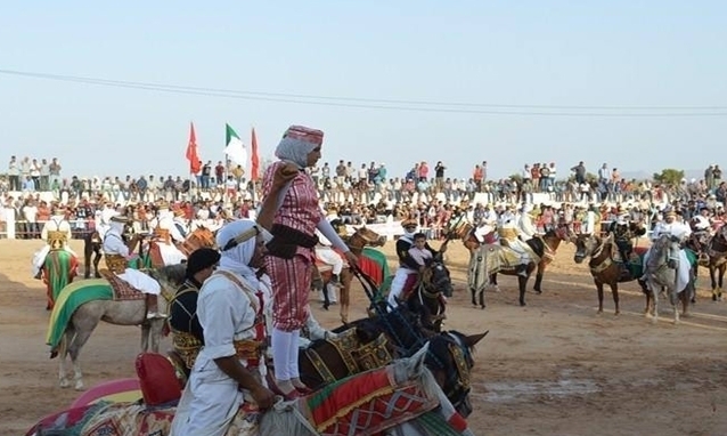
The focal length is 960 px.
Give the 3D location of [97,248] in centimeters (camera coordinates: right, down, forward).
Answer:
(-735, 83, 2610)

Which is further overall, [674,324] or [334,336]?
[674,324]

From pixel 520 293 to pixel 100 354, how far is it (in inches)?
460

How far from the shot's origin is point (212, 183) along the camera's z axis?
46431 mm

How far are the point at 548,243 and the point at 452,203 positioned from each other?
1759 centimetres

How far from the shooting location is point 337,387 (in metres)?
5.78

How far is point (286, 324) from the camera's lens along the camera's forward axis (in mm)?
6930

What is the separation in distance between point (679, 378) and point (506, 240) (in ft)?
33.2

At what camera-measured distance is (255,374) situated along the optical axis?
19.1 ft

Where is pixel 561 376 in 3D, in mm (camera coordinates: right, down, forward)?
(3147, 2525, 15636)

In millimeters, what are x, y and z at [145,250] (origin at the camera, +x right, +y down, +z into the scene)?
(-5133, 764, 22311)

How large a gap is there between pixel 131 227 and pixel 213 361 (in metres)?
23.8

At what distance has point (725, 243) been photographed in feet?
85.9

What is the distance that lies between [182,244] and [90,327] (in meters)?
7.22

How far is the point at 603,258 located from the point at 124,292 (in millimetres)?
12855

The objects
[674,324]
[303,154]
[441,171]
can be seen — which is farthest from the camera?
[441,171]

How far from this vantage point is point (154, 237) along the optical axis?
21300 millimetres

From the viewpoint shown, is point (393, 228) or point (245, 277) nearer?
point (245, 277)

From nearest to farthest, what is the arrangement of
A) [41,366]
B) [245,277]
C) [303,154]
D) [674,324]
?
[245,277] < [303,154] < [41,366] < [674,324]

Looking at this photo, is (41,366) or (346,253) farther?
(41,366)

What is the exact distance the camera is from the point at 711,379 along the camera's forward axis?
50.7 feet

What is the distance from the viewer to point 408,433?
567 cm

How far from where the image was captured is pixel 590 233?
39659 millimetres
